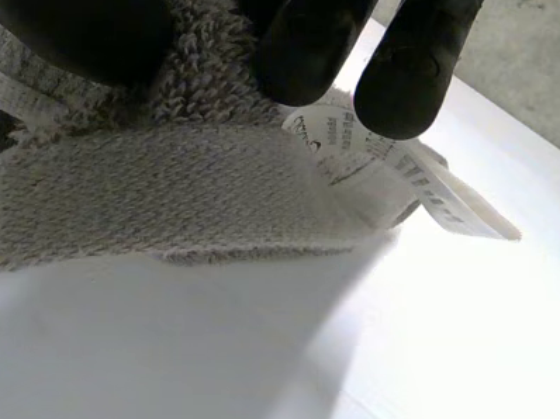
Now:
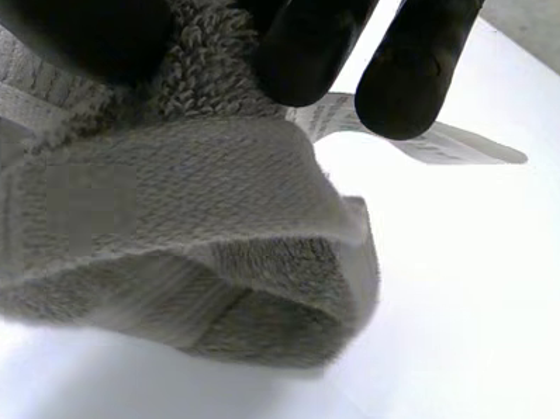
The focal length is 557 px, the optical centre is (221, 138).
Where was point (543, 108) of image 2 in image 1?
[494, 129]
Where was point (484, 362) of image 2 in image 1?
[533, 377]
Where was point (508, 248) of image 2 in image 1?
[512, 248]
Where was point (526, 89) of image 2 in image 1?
[474, 111]
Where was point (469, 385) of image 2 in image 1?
[526, 408]
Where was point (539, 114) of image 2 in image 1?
[493, 132]
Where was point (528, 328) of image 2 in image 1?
out of view
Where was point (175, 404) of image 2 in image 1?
out of view
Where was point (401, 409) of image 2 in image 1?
out of view
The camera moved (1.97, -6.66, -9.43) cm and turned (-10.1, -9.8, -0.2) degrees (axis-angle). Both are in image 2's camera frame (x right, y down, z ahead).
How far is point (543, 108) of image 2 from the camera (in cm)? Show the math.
Match in image 1: (494, 129)
Lens distortion: small
Without the rotation = (494, 129) rotated by (10.1, 9.8, 0.2) degrees = (632, 24)
Parallax in x = 632 - 543 = 89 px
Pixels from centre = 632 - 221 = 411 px
Depth = (focal length * move right - pixels from centre * move ahead) / parallax = (557 * 1.97 - 411 * (-9.43)) / 89 = (1097.29 - (-3875.73)) / 89 = 4973.02 / 89 = 55.9 cm
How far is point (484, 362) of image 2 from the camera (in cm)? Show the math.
Match in image 1: (533, 377)
Lens distortion: small
Without the rotation = (533, 377) rotated by (10.1, 9.8, 0.2) degrees = (647, 290)
Parallax in x = 647 - 484 = 163 px
Pixels from centre = 647 - 221 = 426 px
Depth = (focal length * move right - pixels from centre * move ahead) / parallax = (557 * 1.97 - 426 * (-9.43)) / 163 = (1097.29 - (-4017.18)) / 163 = 5114.47 / 163 = 31.4 cm
